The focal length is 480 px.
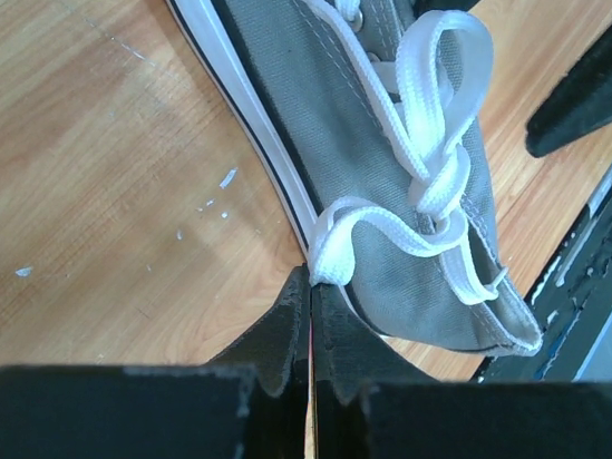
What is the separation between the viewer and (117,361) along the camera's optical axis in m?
0.165

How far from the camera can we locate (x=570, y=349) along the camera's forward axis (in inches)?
14.81

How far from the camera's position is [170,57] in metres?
0.152

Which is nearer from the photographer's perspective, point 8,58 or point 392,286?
point 8,58

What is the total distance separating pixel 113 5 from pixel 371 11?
75 millimetres

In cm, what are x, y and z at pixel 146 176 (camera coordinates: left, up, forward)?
(5.2, 1.7, 15.7)

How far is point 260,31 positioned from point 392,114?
0.150ft

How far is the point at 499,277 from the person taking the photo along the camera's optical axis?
0.170 metres

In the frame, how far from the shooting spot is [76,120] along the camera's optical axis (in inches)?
5.56

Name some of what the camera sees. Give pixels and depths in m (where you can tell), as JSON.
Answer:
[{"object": "sneaker", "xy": [281, 71], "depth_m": 0.144}, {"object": "flat white laces", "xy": [426, 138]}]

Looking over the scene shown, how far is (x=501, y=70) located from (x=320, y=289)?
193 mm

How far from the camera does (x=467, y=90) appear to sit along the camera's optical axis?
13.0cm

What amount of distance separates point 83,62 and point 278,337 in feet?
0.333

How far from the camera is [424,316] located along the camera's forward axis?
176mm

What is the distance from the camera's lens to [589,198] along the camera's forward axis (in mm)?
350

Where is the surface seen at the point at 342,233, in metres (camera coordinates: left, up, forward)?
(-0.010, -0.001, 0.127)

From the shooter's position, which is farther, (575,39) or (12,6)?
(575,39)

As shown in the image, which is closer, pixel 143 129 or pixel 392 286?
pixel 143 129
